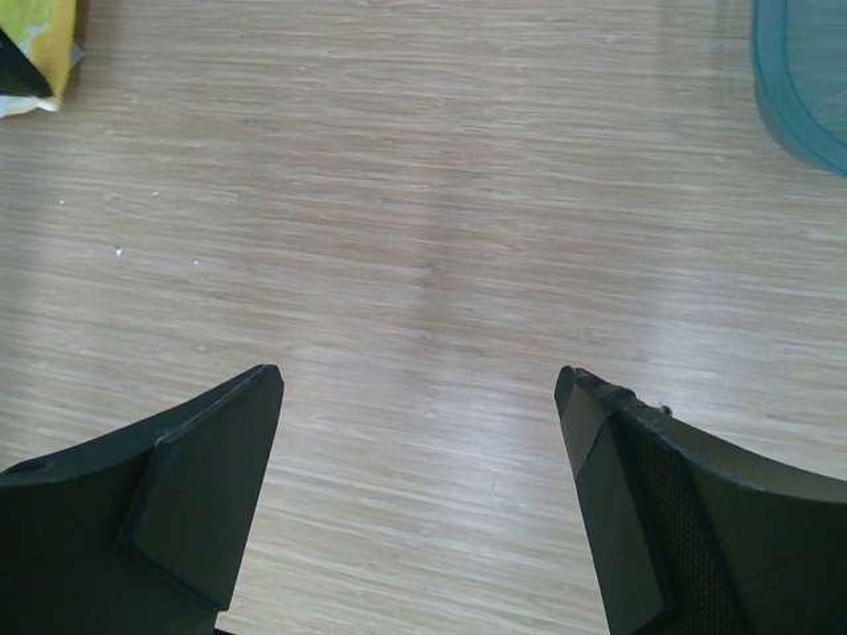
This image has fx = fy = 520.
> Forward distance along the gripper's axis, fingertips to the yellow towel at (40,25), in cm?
31 cm.
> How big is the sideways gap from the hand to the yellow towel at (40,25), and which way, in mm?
274 mm left.
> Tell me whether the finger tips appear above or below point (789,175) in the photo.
Below.
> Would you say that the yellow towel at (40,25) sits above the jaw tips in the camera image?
Yes.
